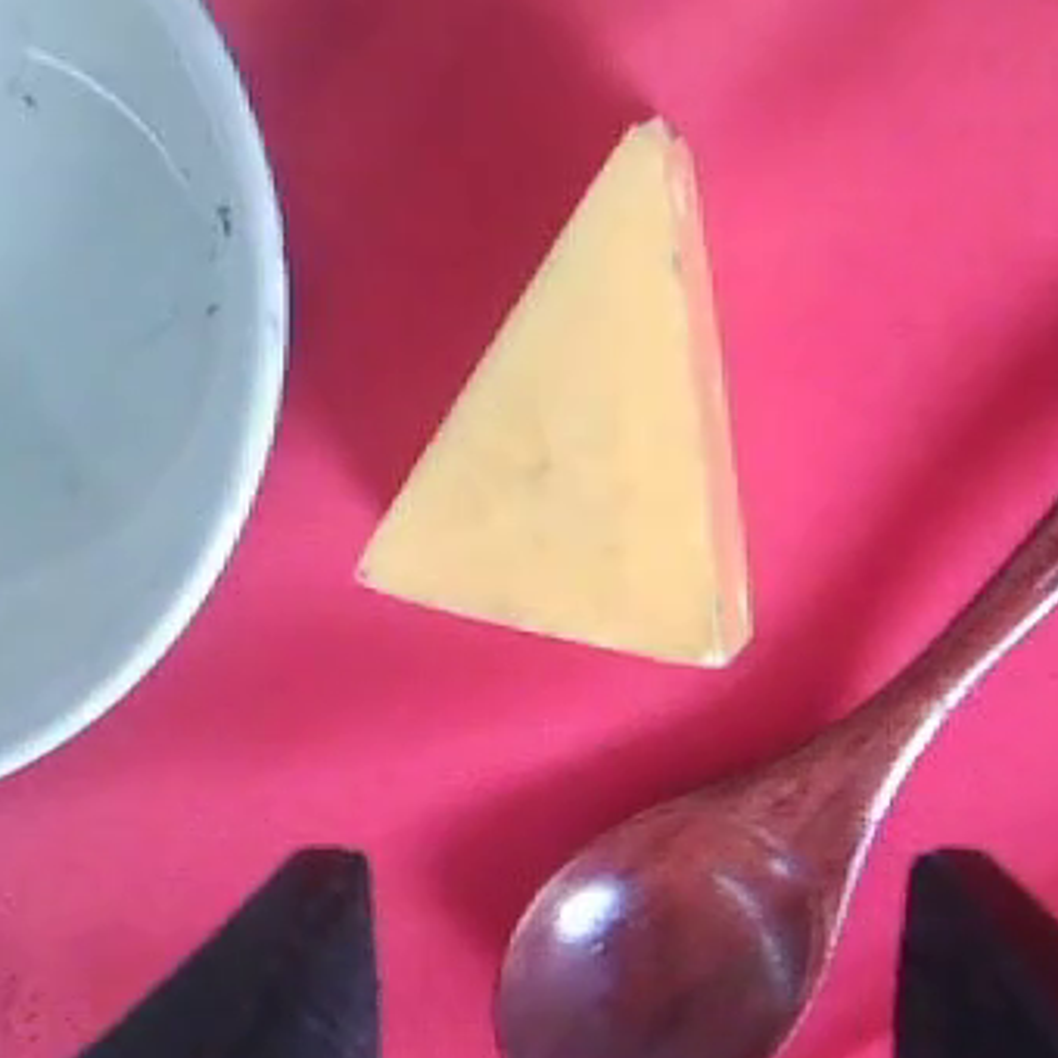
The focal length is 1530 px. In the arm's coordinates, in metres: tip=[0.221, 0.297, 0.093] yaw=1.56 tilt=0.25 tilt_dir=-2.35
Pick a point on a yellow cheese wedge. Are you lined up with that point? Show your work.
Yellow cheese wedge: pixel (564, 508)
Spot straight below the gripper: (760, 634)
Gap right in the picture ≈ -0.022 m
Gap up in the picture ≈ 0.023 m
Picture right, in the arm's axes = (cos(yaw), sin(yaw)) = (cos(1.56), sin(1.56)) = (0.011, 1.000)
Picture up, in the arm's axes = (-sin(yaw), cos(yaw)) = (-1.000, 0.011)
Move = gap right · picture right + gap up · picture up = -0.022 · (0.011, 1.000) + 0.023 · (-1.000, 0.011) = (-0.023, -0.022) m
Goal = tip + move = (0.221, 0.297) + (-0.023, -0.022) = (0.198, 0.275) m
Length of the move = √((-0.023)² + (-0.022)²) = 0.032 m
Lined up (within 0.02 m)? 0.032 ≥ 0.02, so no
